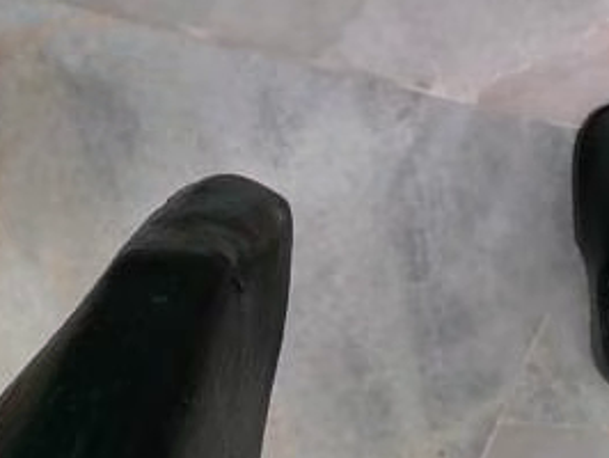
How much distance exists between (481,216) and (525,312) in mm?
73

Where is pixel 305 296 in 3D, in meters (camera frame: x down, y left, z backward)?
(0.048, -0.003, -0.664)

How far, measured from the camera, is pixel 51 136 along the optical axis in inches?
27.27

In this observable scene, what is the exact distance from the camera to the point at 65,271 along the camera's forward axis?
703mm

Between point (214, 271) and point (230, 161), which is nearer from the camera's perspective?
point (214, 271)

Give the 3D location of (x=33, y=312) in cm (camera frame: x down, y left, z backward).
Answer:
(6.0, 19.3, -71.3)

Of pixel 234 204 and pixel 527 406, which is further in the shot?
pixel 527 406

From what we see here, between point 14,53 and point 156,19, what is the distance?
10.8 cm

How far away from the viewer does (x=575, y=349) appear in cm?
62.4

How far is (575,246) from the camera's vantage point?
61.7 centimetres

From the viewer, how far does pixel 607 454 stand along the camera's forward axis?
24.69 inches

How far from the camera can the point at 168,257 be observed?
0.079m

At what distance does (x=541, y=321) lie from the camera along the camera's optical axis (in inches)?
24.69

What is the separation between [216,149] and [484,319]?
0.222 m

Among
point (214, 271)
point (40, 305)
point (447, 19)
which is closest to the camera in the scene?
point (214, 271)

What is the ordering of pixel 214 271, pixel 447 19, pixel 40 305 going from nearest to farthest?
pixel 214 271 → pixel 447 19 → pixel 40 305

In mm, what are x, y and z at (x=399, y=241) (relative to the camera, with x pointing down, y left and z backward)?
(9, -67, -643)

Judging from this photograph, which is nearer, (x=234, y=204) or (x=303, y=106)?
(x=234, y=204)

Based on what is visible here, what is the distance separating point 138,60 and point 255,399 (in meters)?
0.608

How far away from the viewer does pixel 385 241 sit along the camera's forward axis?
64.5 centimetres

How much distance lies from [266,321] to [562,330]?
567 millimetres

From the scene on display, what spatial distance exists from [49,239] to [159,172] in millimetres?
96

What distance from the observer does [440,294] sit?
64.1 cm
